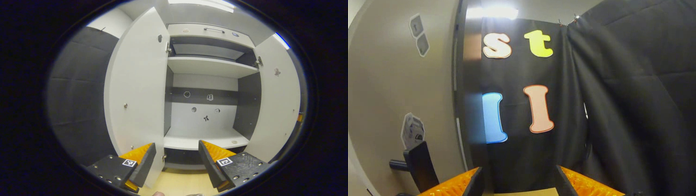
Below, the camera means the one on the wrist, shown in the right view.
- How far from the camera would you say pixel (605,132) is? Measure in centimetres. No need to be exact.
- 75 cm
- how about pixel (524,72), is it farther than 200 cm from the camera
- No
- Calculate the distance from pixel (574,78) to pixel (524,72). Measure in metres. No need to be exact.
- 0.36 m
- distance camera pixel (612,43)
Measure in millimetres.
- 705 mm
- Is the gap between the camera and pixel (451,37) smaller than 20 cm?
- No
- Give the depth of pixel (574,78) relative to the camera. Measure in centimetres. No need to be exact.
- 103 cm
